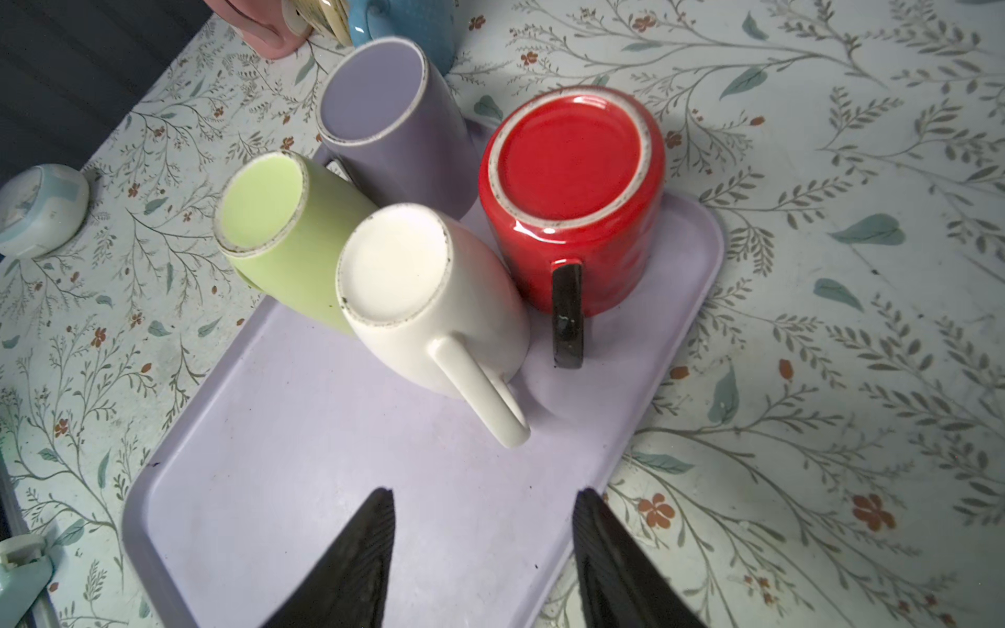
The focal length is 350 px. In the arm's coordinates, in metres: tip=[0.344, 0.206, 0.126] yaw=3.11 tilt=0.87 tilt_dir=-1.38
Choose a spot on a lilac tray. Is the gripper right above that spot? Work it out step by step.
Lilac tray: at (301, 428)
Where the gripper would land: (531, 478)
Error right in the picture ~ -0.159 m
Error up in the picture ~ 0.029 m
Picture right, in the arm's axes = (cos(yaw), sin(yaw)) = (cos(3.11), sin(3.11)) = (-1.000, 0.032)
Picture up, in the arm's axes = (-sin(yaw), cos(yaw)) = (-0.032, -1.000)
Move = error right * picture right + error up * picture up = -0.159 * (-1.000, 0.032) + 0.029 * (-0.032, -1.000) = (0.158, -0.034) m
New position = tip + move = (0.344, 0.206) + (0.158, -0.034) = (0.502, 0.172) m
Distance to move = sqrt(0.158**2 + (-0.034)**2) = 0.162 m
Lined up (within 0.02 m)? 0.162 >= 0.02, so no
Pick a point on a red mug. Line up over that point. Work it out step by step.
Red mug: at (570, 179)
Where the gripper would land: (531, 478)
Error right in the picture ~ 0.034 m
Error up in the picture ~ 0.117 m
Picture right, in the arm's axes = (cos(yaw), sin(yaw)) = (cos(3.11), sin(3.11)) = (-1.000, 0.032)
Picture up, in the arm's axes = (-sin(yaw), cos(yaw)) = (-0.032, -1.000)
Move = error right * picture right + error up * picture up = 0.034 * (-1.000, 0.032) + 0.117 * (-0.032, -1.000) = (-0.038, -0.116) m
New position = tip + move = (0.344, 0.206) + (-0.038, -0.116) = (0.306, 0.090) m
Distance to move = sqrt((-0.038)**2 + (-0.116)**2) = 0.122 m
Lined up before the move (within 0.02 m)? 0.122 >= 0.02, so no
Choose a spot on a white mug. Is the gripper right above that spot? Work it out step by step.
White mug: at (431, 304)
Where the gripper would land: (531, 478)
Error right in the picture ~ -0.022 m
Error up in the picture ~ 0.061 m
Picture right, in the arm's axes = (cos(yaw), sin(yaw)) = (cos(3.11), sin(3.11)) = (-1.000, 0.032)
Picture up, in the arm's axes = (-sin(yaw), cos(yaw)) = (-0.032, -1.000)
Move = error right * picture right + error up * picture up = -0.022 * (-1.000, 0.032) + 0.061 * (-0.032, -1.000) = (0.020, -0.062) m
New position = tip + move = (0.344, 0.206) + (0.020, -0.062) = (0.364, 0.144) m
Distance to move = sqrt(0.020**2 + (-0.062)**2) = 0.065 m
Lined up (within 0.02 m)? 0.065 >= 0.02, so no
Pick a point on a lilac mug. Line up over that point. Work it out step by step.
Lilac mug: at (395, 138)
Where the gripper would land: (531, 478)
Error right in the picture ~ -0.054 m
Error up in the picture ~ 0.162 m
Picture right, in the arm's axes = (cos(yaw), sin(yaw)) = (cos(3.11), sin(3.11)) = (-1.000, 0.032)
Picture up, in the arm's axes = (-sin(yaw), cos(yaw)) = (-0.032, -1.000)
Move = error right * picture right + error up * picture up = -0.054 * (-1.000, 0.032) + 0.162 * (-0.032, -1.000) = (0.049, -0.164) m
New position = tip + move = (0.344, 0.206) + (0.049, -0.164) = (0.393, 0.042) m
Distance to move = sqrt(0.049**2 + (-0.164)**2) = 0.171 m
Lined up before the move (within 0.02 m)? 0.171 >= 0.02, so no
